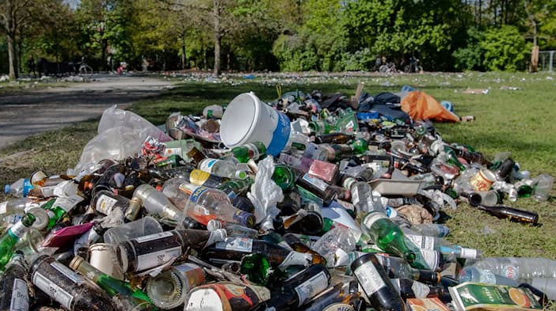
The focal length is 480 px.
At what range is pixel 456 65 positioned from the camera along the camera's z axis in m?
33.0

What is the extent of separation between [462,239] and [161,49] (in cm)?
4044

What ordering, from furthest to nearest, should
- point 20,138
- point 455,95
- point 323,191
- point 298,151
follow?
point 455,95
point 20,138
point 298,151
point 323,191

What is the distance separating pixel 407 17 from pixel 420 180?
3014cm

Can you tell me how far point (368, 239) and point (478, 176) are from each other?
1.93 metres

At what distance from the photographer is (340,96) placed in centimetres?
740

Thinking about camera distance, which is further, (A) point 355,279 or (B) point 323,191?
(B) point 323,191

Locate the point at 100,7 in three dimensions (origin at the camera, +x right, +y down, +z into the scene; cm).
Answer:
(-1446, -1208, 3829)

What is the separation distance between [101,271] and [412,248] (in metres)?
1.70

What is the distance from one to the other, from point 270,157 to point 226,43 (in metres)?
35.3

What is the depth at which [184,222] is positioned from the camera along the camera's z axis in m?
2.44

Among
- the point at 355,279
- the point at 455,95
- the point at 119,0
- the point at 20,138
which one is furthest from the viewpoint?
the point at 119,0

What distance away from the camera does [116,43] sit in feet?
133

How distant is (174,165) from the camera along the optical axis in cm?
342

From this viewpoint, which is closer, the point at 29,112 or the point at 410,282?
the point at 410,282

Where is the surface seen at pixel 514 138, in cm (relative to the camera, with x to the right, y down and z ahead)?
(345, -24, 735)

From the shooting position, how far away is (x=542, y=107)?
1162 cm

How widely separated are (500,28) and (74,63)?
29506 mm

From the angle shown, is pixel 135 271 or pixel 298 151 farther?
pixel 298 151

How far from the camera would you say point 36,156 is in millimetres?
5165

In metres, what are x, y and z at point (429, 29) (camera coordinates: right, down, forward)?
(9.63, -8.04, 31.86)

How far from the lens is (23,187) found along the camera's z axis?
141 inches

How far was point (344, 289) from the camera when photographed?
2.35 metres
